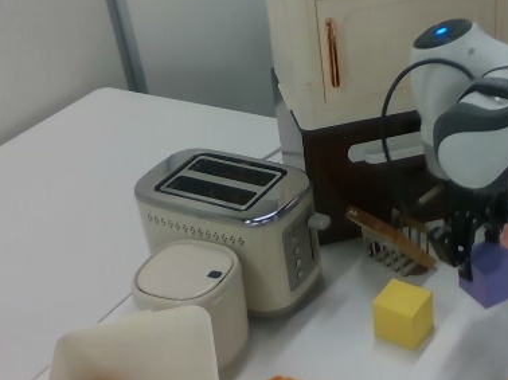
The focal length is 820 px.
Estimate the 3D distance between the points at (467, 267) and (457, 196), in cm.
12.5
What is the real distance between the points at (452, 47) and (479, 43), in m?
0.03
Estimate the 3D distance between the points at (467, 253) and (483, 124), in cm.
30.2
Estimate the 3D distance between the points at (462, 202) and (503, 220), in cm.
11.9
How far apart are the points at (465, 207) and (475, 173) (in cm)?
19.0
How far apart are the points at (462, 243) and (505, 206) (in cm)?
8.2
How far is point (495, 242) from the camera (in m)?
1.10
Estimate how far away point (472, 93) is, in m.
0.84
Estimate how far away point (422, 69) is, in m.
0.90
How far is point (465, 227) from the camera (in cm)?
103.8
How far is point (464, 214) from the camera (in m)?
1.03
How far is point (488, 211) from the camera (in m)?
1.04
